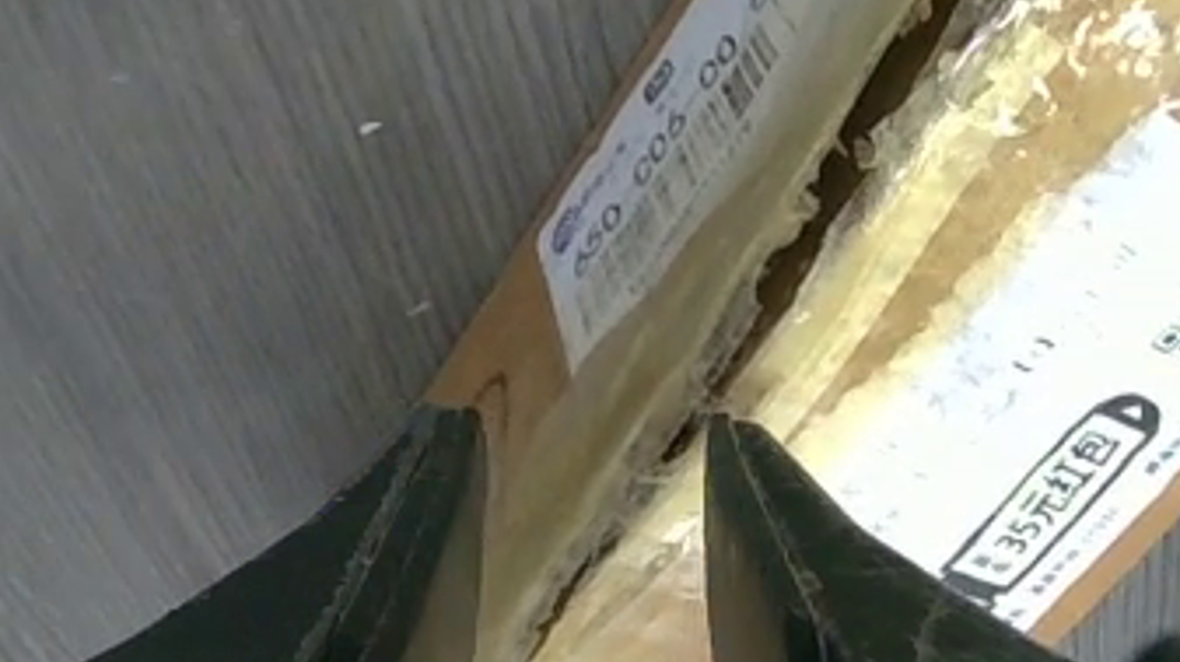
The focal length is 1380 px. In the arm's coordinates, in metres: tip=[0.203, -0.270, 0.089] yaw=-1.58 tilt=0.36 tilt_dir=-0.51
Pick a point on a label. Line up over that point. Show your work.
Label: at (691, 124)
Spot straight below the gripper: (505, 125)
Gap right in the image ≈ 0.022 m
Gap up in the image ≈ 0.015 m
Image right, in the arm's axes = (cos(yaw), sin(yaw)) = (cos(-1.58), sin(-1.58)) = (-0.009, -1.000)
Image up, in the arm's axes = (-sin(yaw), cos(yaw)) = (1.000, -0.009)
Move = gap right × image right + gap up × image up = 0.022 × (-0.009, -1.000) + 0.015 × (1.000, -0.009) = (0.015, -0.022) m
Goal = tip + move = (0.203, -0.270) + (0.015, -0.022) = (0.218, -0.292) m
Distance to move = √(0.015² + (-0.022)²) = 0.027 m
Lined up already (within 0.02 m)? 0.027 ≥ 0.02, so no
